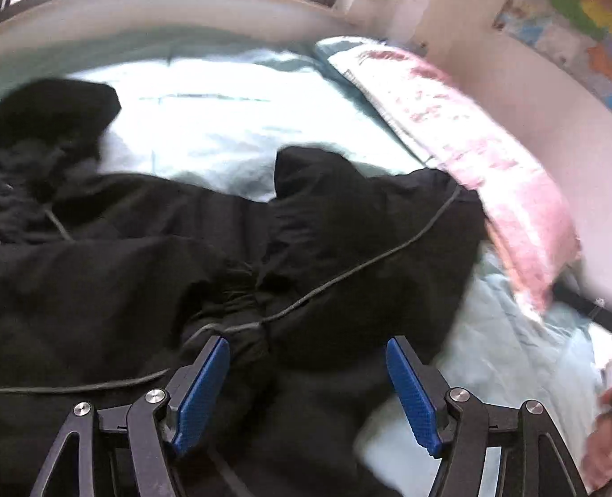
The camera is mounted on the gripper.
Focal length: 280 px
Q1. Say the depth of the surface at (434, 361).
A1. Close to 0.210 m.

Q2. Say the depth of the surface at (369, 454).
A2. Close to 0.146 m.

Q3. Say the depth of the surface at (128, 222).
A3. Close to 0.193 m.

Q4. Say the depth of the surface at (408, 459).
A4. Close to 0.143 m.

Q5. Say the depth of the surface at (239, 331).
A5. Close to 0.158 m.

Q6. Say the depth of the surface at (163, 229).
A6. Close to 0.200 m.

